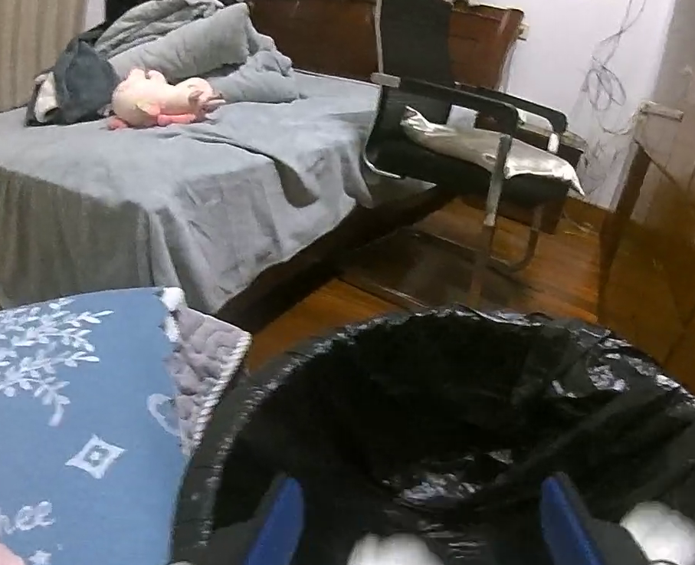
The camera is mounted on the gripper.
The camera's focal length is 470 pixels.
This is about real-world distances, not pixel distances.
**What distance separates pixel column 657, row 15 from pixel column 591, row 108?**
I get 0.68 meters.

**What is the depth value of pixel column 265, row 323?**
The camera is 1.17 meters from pixel column 265, row 323.

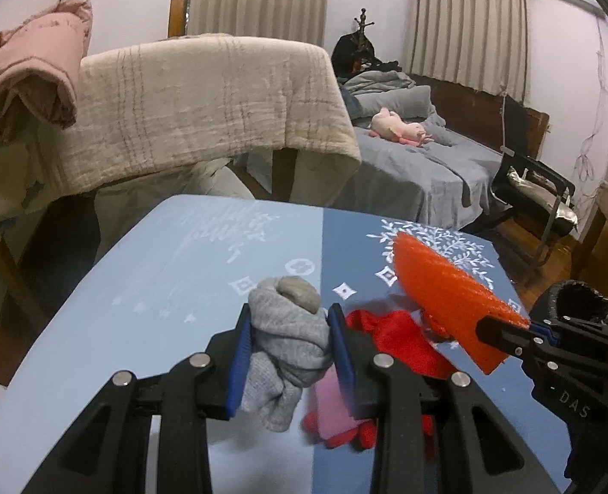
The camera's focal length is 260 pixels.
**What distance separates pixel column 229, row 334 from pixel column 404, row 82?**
I get 1.81 meters.

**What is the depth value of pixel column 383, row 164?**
The camera is 0.89 meters from pixel column 383, row 164.

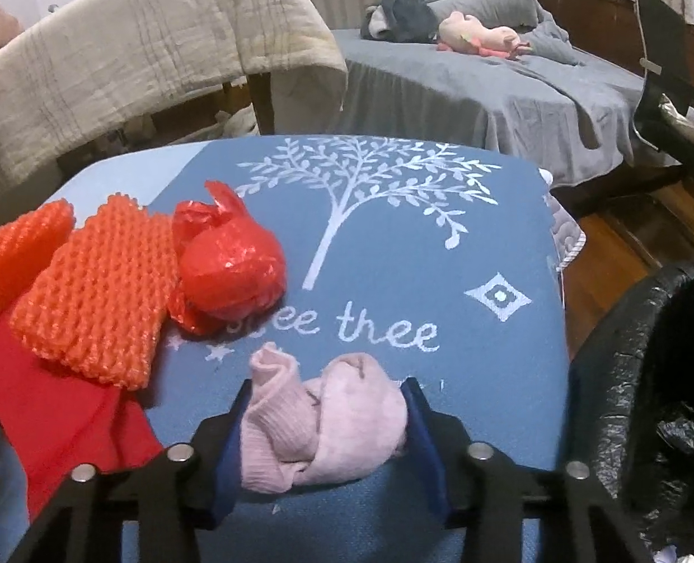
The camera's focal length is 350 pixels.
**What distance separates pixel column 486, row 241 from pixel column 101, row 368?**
I get 0.20 meters.

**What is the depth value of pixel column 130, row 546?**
The camera is 0.08 meters from pixel column 130, row 546.

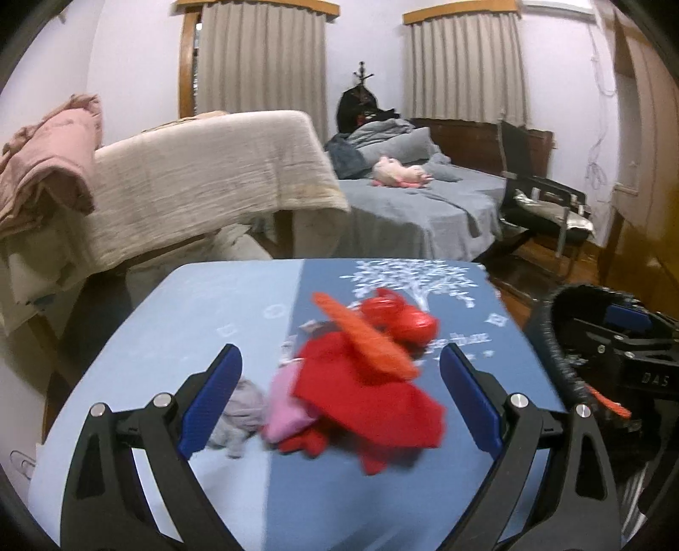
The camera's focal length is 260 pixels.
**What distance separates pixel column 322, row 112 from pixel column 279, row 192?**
I get 2.51 meters.

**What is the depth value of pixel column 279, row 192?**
The camera is 0.63 meters from pixel column 279, row 192.

